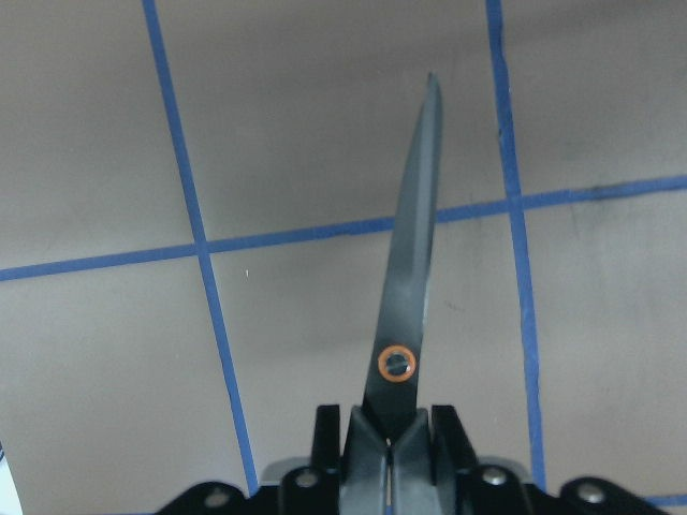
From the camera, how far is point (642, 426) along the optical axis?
375 millimetres

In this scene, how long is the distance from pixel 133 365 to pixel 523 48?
15.48 inches

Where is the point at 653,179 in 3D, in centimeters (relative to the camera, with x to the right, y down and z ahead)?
(20.9, -5.3, 33.9)

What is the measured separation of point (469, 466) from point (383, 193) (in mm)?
265

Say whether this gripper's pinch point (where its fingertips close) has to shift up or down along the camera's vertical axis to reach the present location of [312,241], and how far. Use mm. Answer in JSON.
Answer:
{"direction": "up", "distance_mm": 70}

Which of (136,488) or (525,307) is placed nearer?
(525,307)

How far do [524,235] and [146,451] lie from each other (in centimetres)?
37.0

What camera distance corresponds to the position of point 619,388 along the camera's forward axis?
0.372 m

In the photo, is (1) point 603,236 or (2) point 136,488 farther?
(2) point 136,488

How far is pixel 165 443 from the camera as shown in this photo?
43.8 centimetres

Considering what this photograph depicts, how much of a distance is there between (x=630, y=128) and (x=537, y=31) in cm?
9.1

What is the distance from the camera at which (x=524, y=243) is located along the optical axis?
360mm

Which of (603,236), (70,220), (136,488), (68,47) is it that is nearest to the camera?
(603,236)

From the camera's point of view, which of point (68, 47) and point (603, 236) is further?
point (68, 47)

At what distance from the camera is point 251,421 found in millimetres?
421

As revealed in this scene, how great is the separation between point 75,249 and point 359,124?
0.256 metres

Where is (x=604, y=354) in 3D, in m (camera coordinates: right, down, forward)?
(0.190, 0.073, 0.368)

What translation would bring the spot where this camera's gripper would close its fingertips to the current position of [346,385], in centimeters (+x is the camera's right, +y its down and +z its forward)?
(-1.4, 4.6, 24.2)

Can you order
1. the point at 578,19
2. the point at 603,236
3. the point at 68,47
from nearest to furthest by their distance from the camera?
the point at 578,19
the point at 603,236
the point at 68,47

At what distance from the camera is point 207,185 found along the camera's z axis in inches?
15.14

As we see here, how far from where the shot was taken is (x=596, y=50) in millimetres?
328

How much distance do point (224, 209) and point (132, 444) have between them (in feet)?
0.766

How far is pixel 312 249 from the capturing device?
1.257 ft

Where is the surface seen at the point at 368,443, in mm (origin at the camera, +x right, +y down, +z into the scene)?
(6, 54, 144)

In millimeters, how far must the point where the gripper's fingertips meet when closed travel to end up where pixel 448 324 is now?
229

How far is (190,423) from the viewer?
16.94 inches

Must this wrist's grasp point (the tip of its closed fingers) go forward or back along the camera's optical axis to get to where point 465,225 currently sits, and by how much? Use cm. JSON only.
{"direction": "forward", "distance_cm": 20.3}
